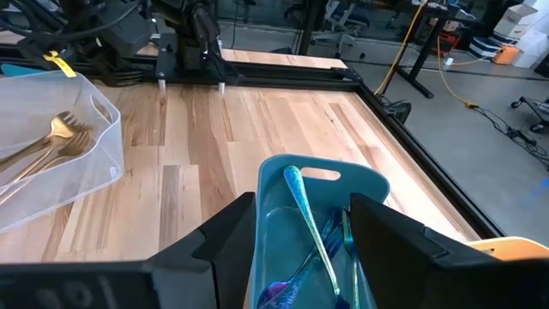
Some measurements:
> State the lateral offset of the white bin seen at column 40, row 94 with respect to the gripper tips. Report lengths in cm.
That's 31.9 centimeters to the left.
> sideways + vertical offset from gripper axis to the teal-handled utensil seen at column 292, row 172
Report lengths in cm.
Move the gripper 0.3 centimeters to the right and 7.0 centimeters down.
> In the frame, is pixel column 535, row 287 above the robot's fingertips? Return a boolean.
False.
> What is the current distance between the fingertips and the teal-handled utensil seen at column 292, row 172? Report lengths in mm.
193 millimeters, roughly.
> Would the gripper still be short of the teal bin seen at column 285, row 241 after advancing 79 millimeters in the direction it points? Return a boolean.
True
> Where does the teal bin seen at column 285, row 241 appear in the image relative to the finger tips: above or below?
In the image, the teal bin seen at column 285, row 241 is below the finger tips.
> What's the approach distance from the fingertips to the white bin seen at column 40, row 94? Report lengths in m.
Approx. 0.262 meters.
